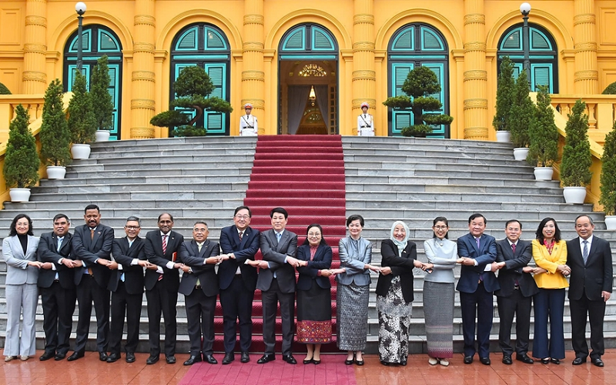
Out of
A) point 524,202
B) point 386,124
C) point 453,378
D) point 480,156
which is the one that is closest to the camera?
point 453,378

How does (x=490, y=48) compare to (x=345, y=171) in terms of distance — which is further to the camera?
(x=490, y=48)

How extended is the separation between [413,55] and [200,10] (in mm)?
6985

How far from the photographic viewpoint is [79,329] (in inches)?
301

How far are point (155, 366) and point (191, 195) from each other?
507cm

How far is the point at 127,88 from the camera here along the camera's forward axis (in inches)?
792

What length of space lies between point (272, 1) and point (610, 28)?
10.8m

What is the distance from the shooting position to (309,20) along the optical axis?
20156 millimetres

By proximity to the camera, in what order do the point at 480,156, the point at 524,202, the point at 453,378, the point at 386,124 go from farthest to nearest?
the point at 386,124 > the point at 480,156 > the point at 524,202 > the point at 453,378

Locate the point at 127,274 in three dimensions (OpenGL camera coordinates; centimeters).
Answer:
(-218, -99, -761)

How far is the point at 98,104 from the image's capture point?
15.3 m

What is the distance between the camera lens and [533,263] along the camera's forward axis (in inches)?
368

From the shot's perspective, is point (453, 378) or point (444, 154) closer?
point (453, 378)

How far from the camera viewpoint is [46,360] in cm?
748

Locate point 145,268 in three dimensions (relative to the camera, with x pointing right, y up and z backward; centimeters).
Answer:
(-196, -92, -761)

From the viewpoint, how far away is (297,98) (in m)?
23.5

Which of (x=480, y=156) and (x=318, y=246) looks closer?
(x=318, y=246)

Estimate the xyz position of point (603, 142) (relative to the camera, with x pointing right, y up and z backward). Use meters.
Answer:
(6.32, 1.08, -13.48)

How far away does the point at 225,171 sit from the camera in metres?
13.0

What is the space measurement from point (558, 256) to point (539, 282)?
386 mm

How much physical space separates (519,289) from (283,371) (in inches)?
117

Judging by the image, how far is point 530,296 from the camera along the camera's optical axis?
7.54m

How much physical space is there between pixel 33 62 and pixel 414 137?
1244cm
